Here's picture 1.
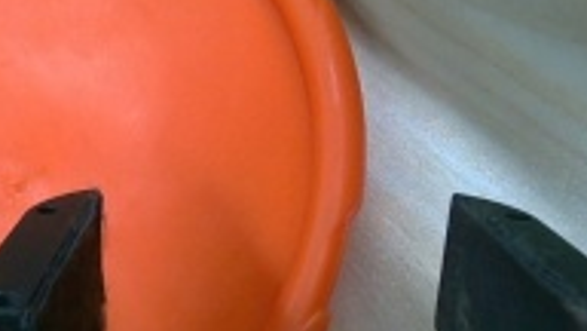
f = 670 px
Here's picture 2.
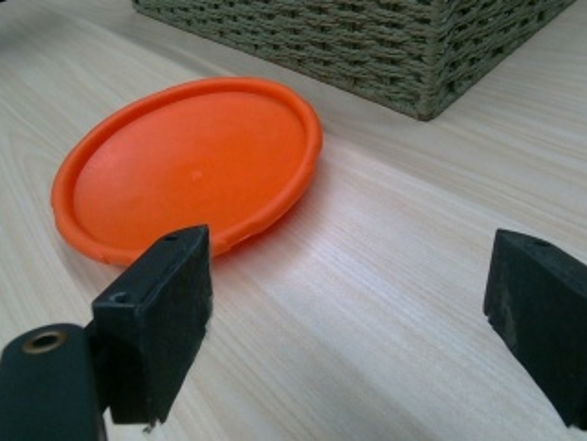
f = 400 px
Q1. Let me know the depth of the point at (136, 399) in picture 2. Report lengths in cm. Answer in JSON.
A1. {"value_cm": 6.8}

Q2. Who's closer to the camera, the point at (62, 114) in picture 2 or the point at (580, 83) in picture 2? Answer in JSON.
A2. {"value": "point at (580, 83) in picture 2"}

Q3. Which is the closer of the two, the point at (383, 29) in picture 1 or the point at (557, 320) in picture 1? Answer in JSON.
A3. {"value": "point at (557, 320) in picture 1"}

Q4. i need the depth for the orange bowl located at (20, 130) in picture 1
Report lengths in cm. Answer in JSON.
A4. {"value_cm": 14.1}

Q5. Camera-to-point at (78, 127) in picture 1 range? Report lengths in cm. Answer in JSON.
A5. {"value_cm": 13.9}

